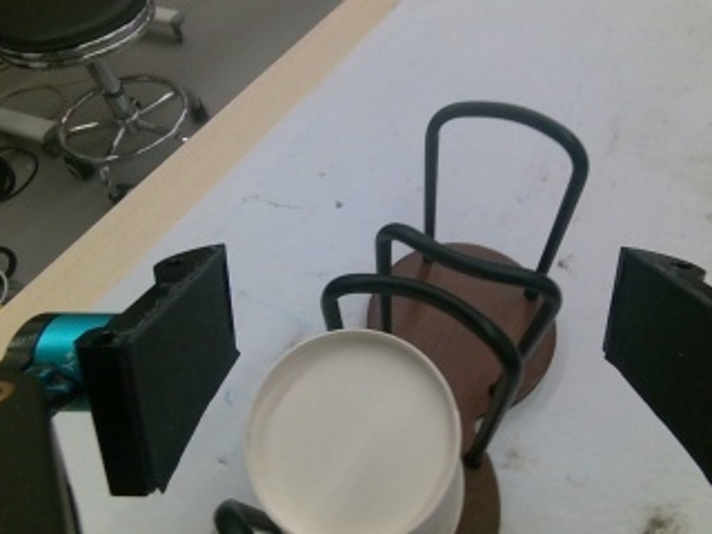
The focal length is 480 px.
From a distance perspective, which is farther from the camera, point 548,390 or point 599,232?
point 599,232

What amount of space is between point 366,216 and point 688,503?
9.45 inches

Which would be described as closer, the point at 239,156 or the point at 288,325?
the point at 288,325

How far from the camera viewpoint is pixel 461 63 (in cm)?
42.4

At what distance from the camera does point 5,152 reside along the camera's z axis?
53.38 inches

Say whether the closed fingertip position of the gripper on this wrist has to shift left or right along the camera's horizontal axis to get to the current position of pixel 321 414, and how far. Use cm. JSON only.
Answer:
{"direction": "left", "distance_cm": 2.3}

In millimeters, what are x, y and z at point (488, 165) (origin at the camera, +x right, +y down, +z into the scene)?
(98, -75, 354)

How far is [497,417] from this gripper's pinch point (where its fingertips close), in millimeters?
80

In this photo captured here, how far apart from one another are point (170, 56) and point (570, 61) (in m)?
1.446

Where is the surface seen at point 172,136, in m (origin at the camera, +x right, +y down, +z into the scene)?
(-0.461, -0.328, 1.235)

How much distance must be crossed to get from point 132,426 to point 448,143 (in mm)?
339

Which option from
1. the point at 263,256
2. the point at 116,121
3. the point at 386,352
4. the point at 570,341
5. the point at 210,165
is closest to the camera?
the point at 386,352

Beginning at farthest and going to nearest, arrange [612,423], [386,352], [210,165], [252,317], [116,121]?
[116,121], [210,165], [252,317], [612,423], [386,352]

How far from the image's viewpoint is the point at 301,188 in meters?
0.354

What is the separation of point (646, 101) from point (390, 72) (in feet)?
0.701

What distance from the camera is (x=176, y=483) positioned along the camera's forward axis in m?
0.247

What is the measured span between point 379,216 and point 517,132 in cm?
13.6

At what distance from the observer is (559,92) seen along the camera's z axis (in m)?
0.395

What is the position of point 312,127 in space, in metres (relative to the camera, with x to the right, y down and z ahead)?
(-0.034, -0.112, 0.389)

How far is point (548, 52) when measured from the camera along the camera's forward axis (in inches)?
16.78

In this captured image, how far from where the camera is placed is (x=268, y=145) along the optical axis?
38.0 centimetres

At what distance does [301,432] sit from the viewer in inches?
4.81

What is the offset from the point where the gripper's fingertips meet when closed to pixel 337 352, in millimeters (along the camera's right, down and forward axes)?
(-19, 16, 20)

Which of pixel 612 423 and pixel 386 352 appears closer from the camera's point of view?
pixel 386 352

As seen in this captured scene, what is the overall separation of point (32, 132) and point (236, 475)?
1397mm

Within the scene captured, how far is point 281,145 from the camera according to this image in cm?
37.9

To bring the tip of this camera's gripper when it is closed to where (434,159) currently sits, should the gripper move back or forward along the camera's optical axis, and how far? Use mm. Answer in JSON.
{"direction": "forward", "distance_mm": 113}
